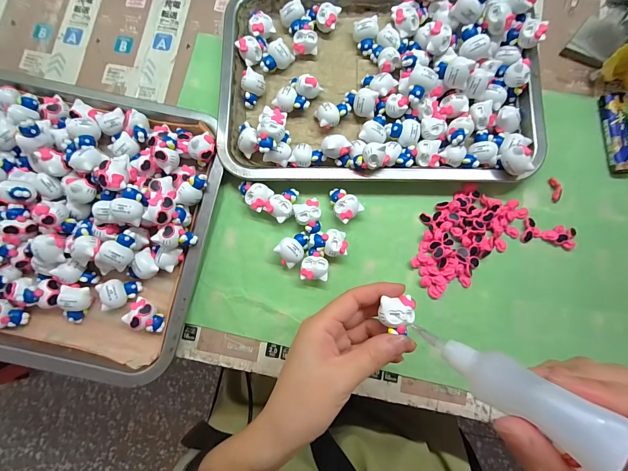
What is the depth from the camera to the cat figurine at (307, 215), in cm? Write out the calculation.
Opposite edges: (310, 198), (310, 233)
Physical size across the line of sight ≈ 3.3 cm
Apparent size = 233 − 198 = 35 px
Focal length ≈ 300 px
Distance from the camera = focal length × physical size / apparent size = 300 × 3.3 / 35 = 28.3 cm
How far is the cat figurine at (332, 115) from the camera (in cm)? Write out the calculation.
Opposite edges: (315, 111), (350, 111)
Physical size across the line of sight ≈ 3.5 cm
Apparent size = 350 − 315 = 35 px
Distance from the camera = focal length × physical size / apparent size = 300 × 3.5 / 35 = 30.0 cm
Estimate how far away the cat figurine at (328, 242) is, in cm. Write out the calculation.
Opposite edges: (308, 242), (348, 242)
Physical size across the line of sight ≈ 3.7 cm
Apparent size = 348 − 308 = 40 px
Distance from the camera = focal length × physical size / apparent size = 300 × 3.7 / 40 = 27.8 cm
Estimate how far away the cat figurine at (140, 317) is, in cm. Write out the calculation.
Opposite edges: (129, 305), (162, 330)
Physical size across the line of sight ≈ 3.8 cm
Apparent size = √((162 − 129)² + (330 − 305)²) = 41 px
Distance from the camera = focal length × physical size / apparent size = 300 × 3.8 / 41 = 27.8 cm
